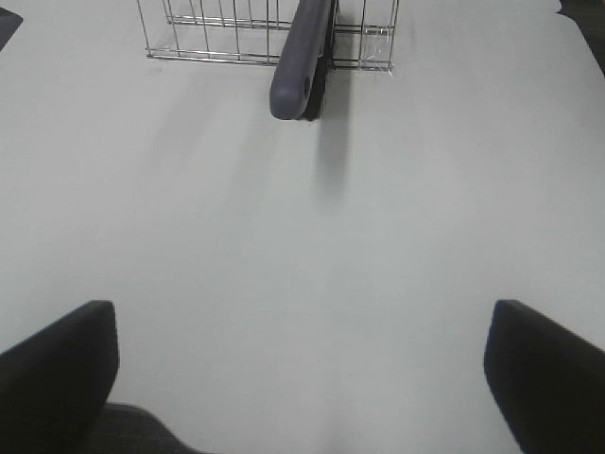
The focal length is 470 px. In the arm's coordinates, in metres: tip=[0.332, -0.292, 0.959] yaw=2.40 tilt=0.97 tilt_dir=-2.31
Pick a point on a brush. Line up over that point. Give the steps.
Brush: pixel (305, 63)
Where the gripper would land: below the picture
Offset right in the picture ≈ 0.007 m
Offset up in the picture ≈ 0.256 m
Picture right, in the arm's axes = (cos(yaw), sin(yaw)) = (cos(2.40), sin(2.40)) = (-0.737, 0.675)
Picture up, in the arm's axes = (-sin(yaw), cos(yaw)) = (-0.675, -0.737)
Move = offset right * picture right + offset up * picture up = 0.007 * (-0.737, 0.675) + 0.256 * (-0.675, -0.737) = (-0.178, -0.184) m
New position = tip + move = (0.332, -0.292) + (-0.178, -0.184) = (0.154, -0.476) m
Distance to move = sqrt((-0.178)^2 + (-0.184)^2) = 0.256 m
Lined up to begin with (within 0.02 m)? 0.256 >= 0.02, so no
